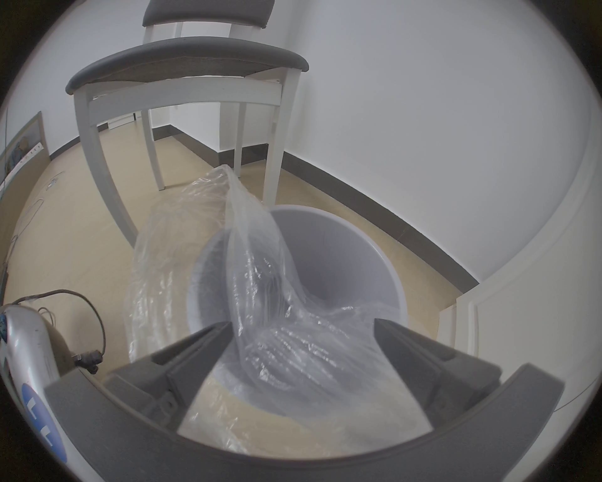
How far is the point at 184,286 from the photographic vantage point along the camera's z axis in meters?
0.33

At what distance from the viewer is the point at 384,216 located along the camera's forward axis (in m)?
0.62

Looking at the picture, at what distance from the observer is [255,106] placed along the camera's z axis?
58.6cm

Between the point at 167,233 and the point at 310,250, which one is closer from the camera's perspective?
the point at 310,250

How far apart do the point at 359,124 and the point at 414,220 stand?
0.42 m

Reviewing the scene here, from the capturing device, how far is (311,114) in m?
0.57

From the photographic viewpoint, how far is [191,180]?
588 millimetres

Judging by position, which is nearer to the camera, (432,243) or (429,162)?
(429,162)

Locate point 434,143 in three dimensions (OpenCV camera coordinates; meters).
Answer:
(0.429, -0.315, 0.382)

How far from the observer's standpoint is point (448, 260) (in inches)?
20.66

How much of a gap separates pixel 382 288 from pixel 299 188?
2.025ft

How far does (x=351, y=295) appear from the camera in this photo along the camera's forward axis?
0.812 ft

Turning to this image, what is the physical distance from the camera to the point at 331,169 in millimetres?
664

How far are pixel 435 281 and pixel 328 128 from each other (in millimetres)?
761

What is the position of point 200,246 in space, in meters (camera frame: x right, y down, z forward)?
(-0.284, 0.014, 0.409)

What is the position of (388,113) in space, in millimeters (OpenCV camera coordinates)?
(293, -432, 415)

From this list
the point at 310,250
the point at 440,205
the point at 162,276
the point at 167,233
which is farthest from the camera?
the point at 440,205

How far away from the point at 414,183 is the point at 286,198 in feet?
1.61

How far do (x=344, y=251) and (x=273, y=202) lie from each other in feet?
0.77

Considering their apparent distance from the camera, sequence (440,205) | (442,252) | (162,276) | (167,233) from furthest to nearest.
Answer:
1. (442,252)
2. (440,205)
3. (167,233)
4. (162,276)

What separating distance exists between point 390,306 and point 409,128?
565mm

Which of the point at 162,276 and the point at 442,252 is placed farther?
the point at 442,252

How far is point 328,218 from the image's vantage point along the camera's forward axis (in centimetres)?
22.8
